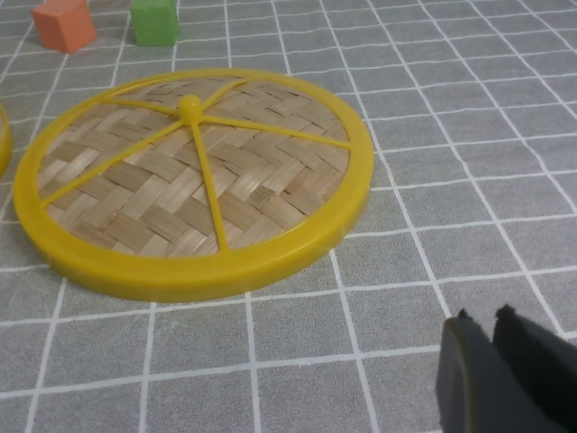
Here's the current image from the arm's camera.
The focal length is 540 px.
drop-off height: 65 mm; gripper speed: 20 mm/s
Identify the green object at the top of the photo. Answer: It is a small green block.
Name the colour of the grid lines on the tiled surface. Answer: White
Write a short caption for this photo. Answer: Round woven disc on grey tiles
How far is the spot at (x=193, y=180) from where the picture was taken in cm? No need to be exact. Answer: Estimated at 32cm.
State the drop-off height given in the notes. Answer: The drop-off height is 65 mm.
